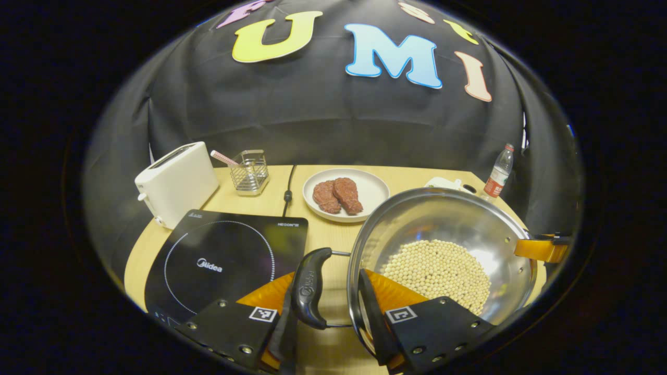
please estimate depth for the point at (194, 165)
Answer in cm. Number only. 31.9
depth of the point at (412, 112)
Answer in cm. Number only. 49.6
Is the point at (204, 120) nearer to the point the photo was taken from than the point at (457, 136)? yes
